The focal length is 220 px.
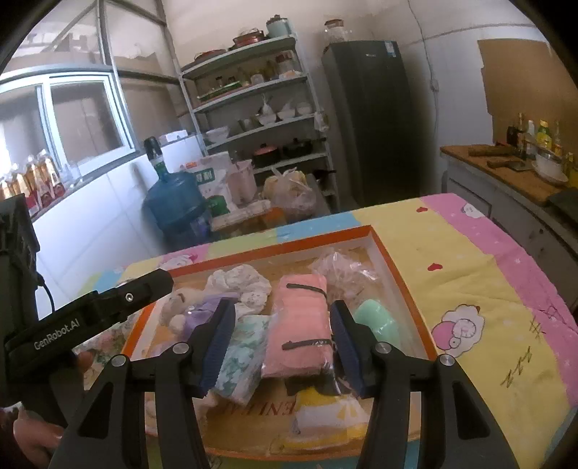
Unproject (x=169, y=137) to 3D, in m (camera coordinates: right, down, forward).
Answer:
(-0.738, -0.704, 1.166)

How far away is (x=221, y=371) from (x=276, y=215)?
2.615 feet

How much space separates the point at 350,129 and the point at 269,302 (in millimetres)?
1636

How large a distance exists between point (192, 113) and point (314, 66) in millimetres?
1139

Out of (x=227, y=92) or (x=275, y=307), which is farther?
(x=227, y=92)

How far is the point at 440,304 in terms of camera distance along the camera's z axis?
0.168 m

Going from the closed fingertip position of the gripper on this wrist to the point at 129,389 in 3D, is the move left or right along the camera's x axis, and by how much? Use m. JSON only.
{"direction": "left", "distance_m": 0.055}

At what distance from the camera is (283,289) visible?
181 mm

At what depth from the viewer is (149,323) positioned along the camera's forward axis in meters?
0.238

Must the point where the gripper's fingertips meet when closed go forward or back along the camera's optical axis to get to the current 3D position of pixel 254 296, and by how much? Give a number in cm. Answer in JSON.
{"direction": "forward", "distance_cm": 9.1}

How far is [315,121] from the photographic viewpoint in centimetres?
151.8

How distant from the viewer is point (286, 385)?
5.18 inches

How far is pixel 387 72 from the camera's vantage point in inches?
43.60

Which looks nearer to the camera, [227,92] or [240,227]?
[240,227]

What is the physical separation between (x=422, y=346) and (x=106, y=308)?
0.654ft

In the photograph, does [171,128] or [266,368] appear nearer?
[266,368]

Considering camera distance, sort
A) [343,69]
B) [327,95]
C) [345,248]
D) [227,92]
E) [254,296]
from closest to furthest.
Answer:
[254,296], [345,248], [343,69], [227,92], [327,95]

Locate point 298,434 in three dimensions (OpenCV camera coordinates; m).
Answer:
(0.009, 0.121, 0.105)

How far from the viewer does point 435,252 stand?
22.5cm

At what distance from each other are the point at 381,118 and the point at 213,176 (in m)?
1.263

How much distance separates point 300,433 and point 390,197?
1906 millimetres

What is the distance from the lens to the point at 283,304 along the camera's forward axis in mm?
164

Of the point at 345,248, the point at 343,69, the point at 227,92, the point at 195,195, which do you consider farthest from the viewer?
the point at 227,92

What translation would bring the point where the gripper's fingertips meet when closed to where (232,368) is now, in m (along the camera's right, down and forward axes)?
(-0.038, 0.050, 0.009)

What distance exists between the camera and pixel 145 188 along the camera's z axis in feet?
2.940

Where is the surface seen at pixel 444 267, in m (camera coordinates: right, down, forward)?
(0.178, 0.022, 0.202)

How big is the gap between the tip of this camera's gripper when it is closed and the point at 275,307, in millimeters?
40
